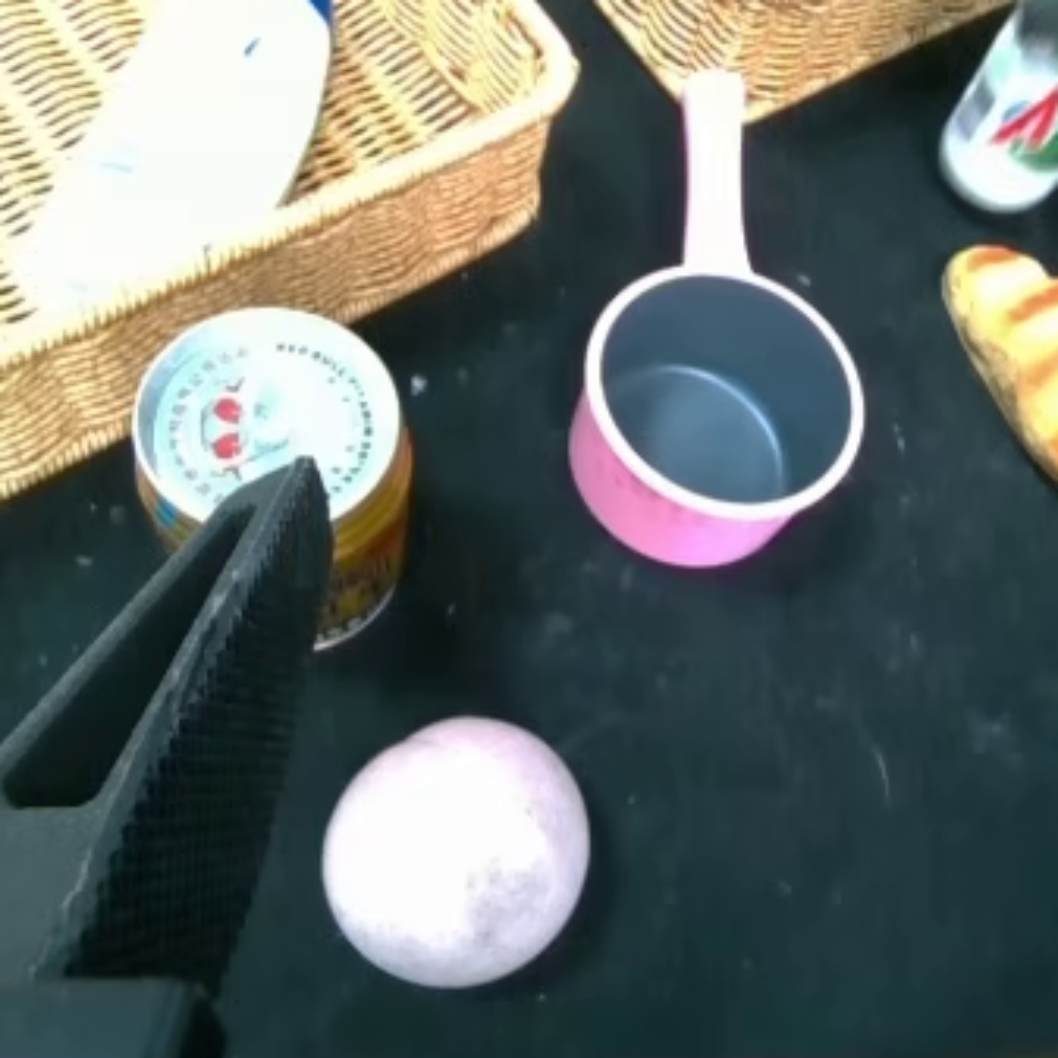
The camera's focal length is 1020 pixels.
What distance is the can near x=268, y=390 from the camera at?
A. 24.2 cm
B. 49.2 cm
A

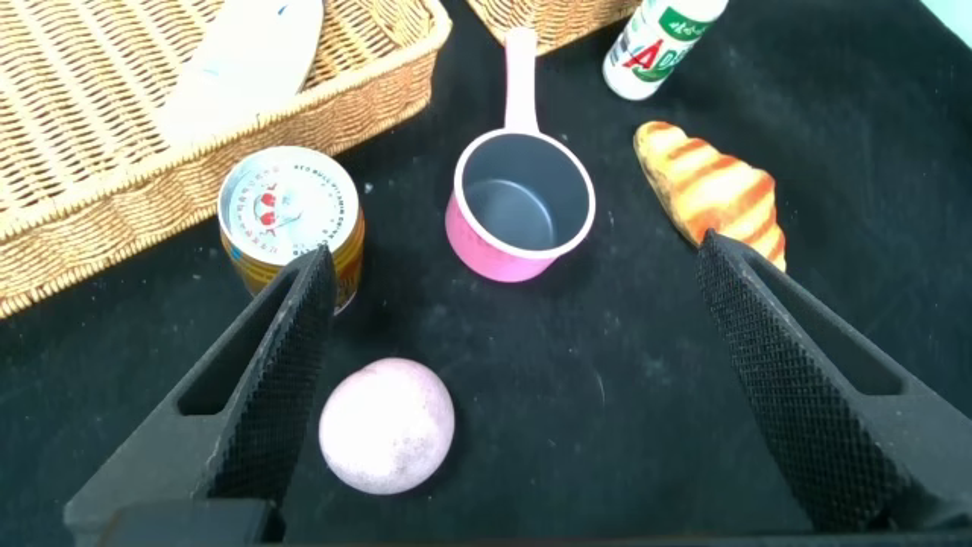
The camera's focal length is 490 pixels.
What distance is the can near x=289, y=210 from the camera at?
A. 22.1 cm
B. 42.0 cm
A

